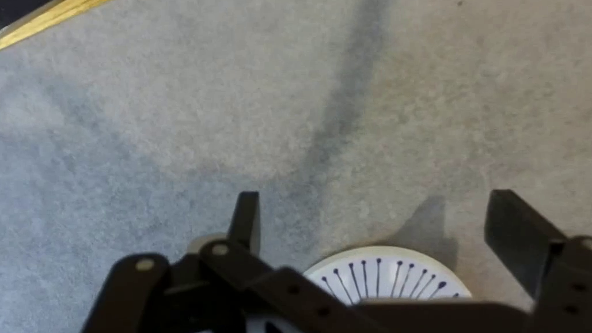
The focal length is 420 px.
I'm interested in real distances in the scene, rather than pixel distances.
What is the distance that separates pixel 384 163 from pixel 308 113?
40mm

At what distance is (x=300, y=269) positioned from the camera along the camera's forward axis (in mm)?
195

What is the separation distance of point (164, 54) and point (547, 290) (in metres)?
0.148

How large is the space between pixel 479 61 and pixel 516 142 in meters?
0.039

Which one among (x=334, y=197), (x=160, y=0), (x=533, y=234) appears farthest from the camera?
(x=334, y=197)

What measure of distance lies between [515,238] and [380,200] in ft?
0.193

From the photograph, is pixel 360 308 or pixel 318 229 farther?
pixel 318 229

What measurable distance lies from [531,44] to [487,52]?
0.058ft

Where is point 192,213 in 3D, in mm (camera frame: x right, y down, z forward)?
(-46, 21, 186)

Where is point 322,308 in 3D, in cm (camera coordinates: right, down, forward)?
(0.5, 2.9, 8.7)

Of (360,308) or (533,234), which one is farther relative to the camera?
(533,234)

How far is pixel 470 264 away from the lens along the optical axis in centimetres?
19.8

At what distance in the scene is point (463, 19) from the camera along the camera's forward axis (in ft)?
0.548

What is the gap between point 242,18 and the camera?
6.44 inches

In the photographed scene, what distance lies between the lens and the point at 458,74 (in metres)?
0.173

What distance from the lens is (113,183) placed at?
0.180m

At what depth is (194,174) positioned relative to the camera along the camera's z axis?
181 mm

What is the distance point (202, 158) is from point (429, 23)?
10.8 cm

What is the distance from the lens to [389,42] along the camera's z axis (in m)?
0.168

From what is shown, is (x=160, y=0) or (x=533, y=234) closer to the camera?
(x=533, y=234)

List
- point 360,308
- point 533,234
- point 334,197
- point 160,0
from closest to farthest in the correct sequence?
1. point 360,308
2. point 533,234
3. point 160,0
4. point 334,197

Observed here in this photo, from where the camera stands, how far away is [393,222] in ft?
0.624

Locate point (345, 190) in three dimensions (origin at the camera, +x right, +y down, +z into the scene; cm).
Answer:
(2.1, 1.1, 18.5)
